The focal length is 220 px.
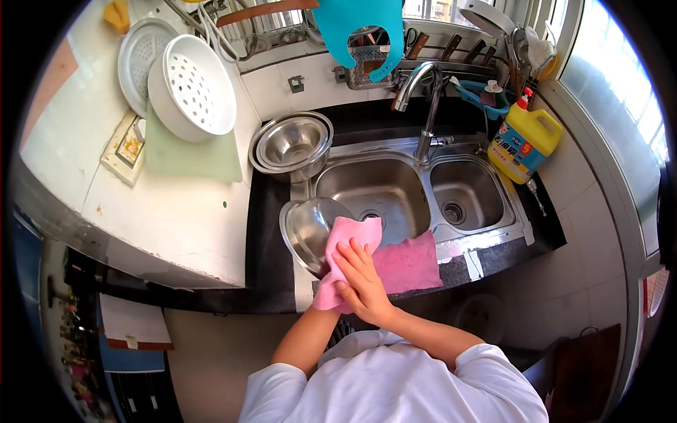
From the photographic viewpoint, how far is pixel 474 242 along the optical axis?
21.83 inches

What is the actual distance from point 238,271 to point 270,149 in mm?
399

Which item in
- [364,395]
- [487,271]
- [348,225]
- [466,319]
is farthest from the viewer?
[466,319]

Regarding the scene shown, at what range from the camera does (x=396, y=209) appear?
0.840 meters

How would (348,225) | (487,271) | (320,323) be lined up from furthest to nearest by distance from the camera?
(487,271) > (320,323) > (348,225)

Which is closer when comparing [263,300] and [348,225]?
[348,225]

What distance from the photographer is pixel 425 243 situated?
0.567m

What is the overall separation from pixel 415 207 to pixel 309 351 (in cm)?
59.1

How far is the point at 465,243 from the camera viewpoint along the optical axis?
0.557 meters

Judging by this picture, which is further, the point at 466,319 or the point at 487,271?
the point at 466,319

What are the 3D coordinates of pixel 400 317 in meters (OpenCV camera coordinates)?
(0.095, 0.173, 0.330)

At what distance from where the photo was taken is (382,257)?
22.04 inches

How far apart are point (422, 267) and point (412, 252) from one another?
48 mm

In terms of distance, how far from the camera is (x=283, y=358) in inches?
12.46

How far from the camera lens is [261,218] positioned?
0.639 m

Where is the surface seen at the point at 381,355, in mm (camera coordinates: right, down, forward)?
(65, 247, 321)

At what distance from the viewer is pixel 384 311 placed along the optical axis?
1.065 feet

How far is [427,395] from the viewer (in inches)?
6.87

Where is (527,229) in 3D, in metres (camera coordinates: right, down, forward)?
(0.622, 0.049, 0.542)

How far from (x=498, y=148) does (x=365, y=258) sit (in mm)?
636

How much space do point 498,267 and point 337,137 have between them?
705 millimetres

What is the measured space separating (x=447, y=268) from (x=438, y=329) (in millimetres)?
256
